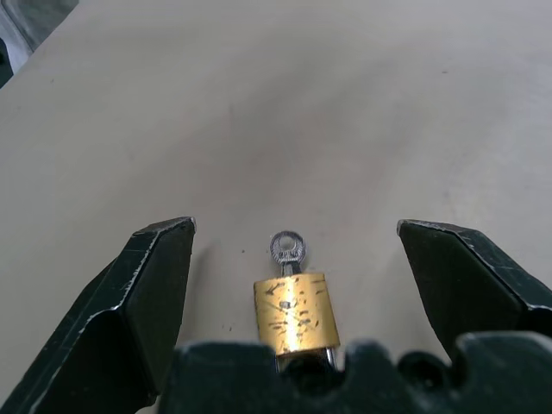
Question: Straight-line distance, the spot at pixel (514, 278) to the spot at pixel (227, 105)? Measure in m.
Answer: ~0.123 meters.

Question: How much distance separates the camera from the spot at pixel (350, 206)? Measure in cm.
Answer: ~12.2 centimeters.

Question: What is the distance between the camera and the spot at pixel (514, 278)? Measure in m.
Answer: ~0.063 meters.

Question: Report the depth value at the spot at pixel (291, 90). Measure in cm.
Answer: ~15.6 centimeters.

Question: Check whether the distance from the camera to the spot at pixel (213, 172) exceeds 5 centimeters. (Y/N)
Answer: Y.

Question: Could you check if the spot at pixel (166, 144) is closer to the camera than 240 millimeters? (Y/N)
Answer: Y.

